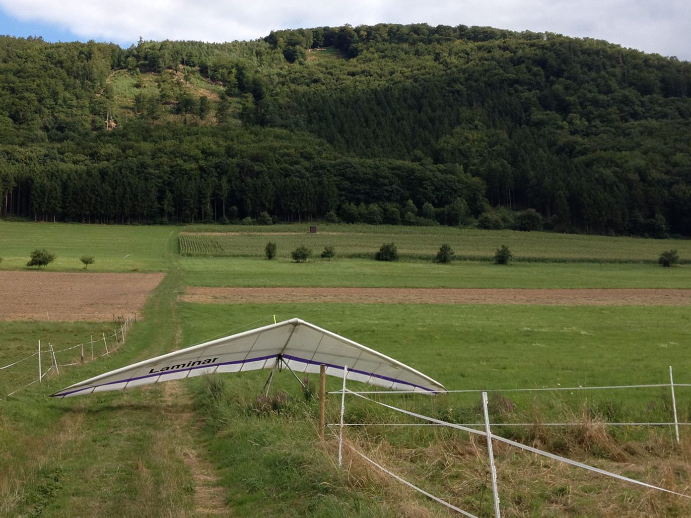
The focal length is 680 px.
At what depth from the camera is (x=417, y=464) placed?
10902 millimetres

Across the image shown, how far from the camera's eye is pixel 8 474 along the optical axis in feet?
33.5

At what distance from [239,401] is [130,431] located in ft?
8.39

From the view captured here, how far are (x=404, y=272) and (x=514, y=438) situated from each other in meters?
55.5

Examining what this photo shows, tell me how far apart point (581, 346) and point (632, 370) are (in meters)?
6.44

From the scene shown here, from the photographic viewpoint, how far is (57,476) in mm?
10385

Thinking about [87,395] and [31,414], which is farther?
[87,395]

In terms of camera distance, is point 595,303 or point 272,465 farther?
point 595,303

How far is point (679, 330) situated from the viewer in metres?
34.5

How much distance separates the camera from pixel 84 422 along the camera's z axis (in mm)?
14734

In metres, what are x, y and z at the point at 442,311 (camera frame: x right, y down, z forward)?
(5.79, 3.16, 41.30)

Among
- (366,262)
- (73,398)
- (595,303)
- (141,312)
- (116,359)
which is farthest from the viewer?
(366,262)

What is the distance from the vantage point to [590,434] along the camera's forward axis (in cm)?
1271

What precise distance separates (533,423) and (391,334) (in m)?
18.6

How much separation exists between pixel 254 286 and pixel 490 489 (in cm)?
4412

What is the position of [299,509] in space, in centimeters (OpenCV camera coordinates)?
(-63, 339, 917)

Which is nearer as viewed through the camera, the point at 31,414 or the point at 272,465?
the point at 272,465

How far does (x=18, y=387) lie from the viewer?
18234mm

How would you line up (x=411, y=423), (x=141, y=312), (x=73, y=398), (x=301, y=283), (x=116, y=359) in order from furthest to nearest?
(x=301, y=283) > (x=141, y=312) > (x=116, y=359) > (x=73, y=398) > (x=411, y=423)

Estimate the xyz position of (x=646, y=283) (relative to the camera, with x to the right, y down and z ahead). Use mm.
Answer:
(27478, 2260, 63885)

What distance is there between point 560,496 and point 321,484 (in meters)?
3.32

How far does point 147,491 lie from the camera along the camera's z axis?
9.70 m

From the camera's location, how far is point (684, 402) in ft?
54.2
